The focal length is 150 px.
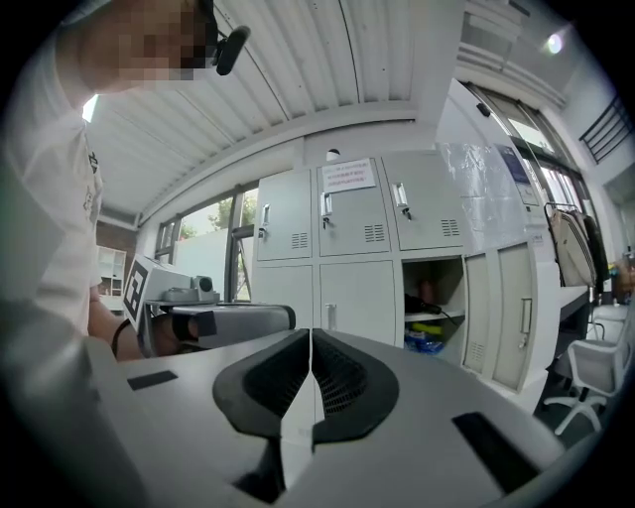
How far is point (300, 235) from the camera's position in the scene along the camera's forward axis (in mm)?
609

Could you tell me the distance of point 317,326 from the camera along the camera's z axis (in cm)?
52.5

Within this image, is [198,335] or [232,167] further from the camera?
[232,167]

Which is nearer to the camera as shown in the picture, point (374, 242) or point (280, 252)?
point (374, 242)

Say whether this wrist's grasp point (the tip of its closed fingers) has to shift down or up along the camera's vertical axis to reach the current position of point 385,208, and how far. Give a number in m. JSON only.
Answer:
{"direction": "up", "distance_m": 0.222}

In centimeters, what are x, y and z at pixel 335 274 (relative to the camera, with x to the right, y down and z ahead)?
(6.7, 7.8, 54.2)

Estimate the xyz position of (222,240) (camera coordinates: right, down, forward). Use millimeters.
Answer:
(-1162, -154, 1658)

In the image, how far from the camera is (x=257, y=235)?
66.3 centimetres

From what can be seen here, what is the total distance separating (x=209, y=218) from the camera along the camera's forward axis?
183.7 centimetres

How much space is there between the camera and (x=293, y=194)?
2.149 ft

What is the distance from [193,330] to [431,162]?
0.859 m

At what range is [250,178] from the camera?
1630 millimetres

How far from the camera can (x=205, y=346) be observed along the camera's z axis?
0.100 metres

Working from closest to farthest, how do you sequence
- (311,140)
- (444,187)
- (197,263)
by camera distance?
(444,187) → (311,140) → (197,263)

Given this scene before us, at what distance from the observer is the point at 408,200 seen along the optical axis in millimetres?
508

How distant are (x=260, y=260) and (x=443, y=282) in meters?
0.904

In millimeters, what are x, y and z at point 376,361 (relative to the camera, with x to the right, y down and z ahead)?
(30, 55, 64)

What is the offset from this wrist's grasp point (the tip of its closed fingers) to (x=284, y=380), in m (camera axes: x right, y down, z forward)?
(-0.014, 0.026, -0.031)

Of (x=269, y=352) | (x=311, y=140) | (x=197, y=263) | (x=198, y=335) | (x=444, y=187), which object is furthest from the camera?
(x=197, y=263)

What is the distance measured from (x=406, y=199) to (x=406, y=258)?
0.228 m

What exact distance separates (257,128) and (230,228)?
3.831ft

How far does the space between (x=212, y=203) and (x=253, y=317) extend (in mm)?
2396

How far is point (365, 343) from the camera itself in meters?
0.085

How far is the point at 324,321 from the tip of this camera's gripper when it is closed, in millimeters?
462

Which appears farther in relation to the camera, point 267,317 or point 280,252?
point 280,252

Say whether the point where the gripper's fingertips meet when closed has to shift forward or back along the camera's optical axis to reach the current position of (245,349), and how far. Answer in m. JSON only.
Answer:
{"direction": "back", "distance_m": 0.032}

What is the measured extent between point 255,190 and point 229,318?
6.174 ft
